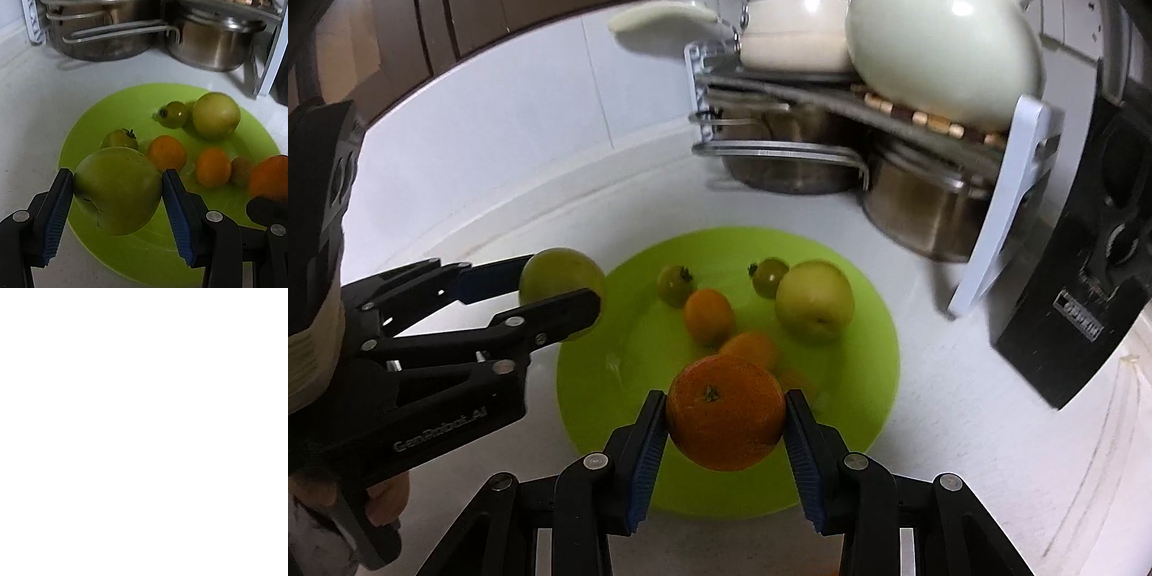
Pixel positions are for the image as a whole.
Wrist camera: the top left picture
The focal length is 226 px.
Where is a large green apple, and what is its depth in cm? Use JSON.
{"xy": [118, 197], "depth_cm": 9.9}
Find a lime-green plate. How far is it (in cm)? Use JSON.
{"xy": [131, 267], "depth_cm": 13.1}
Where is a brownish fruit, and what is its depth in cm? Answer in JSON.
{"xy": [242, 170], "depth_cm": 17.4}
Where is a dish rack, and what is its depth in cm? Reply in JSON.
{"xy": [32, 7], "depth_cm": 33.8}
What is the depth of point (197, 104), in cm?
21.3
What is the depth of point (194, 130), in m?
0.234
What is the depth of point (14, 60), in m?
0.369
